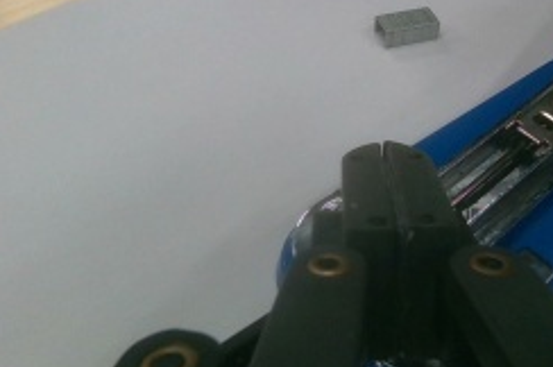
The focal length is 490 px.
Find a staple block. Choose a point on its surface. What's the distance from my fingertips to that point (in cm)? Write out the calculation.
Where the fingertips would meet: pixel (375, 189), depth ≈ 11.4 cm
Staple block: pixel (404, 26), depth ≈ 19.8 cm
Forward = object depth − fingertip depth = 19.8 − 11.4 = 8.4 cm
Right of the fingertips ≈ 1.9 cm
Down from the fingertips ≈ -6.0 cm
Distance = √(forward² + right² + down²) = √(8.4² + 1.9² + (-6.0)²) = 10.5 cm
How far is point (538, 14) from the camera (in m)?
0.215
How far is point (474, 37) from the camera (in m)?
0.205
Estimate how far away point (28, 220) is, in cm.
14.7
